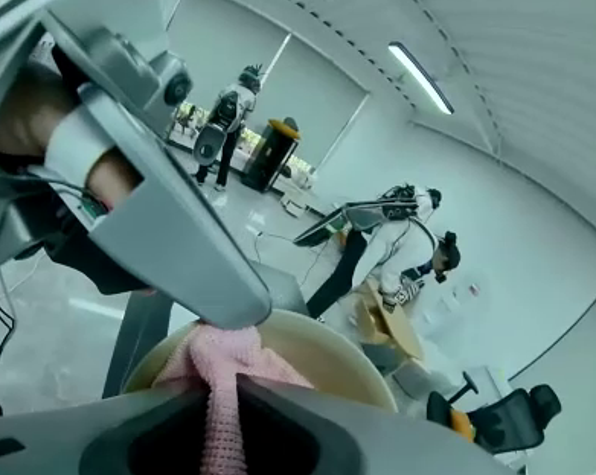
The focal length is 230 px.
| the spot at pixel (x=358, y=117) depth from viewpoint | 421 cm |
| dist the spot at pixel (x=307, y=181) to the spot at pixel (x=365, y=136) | 142 cm |
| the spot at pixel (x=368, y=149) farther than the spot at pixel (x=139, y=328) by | 423 cm |
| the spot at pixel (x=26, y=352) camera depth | 46 cm |
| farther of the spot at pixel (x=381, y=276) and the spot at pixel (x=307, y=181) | the spot at pixel (x=307, y=181) |
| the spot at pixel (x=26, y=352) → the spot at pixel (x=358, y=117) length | 516 cm |
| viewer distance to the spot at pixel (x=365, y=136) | 441 cm |
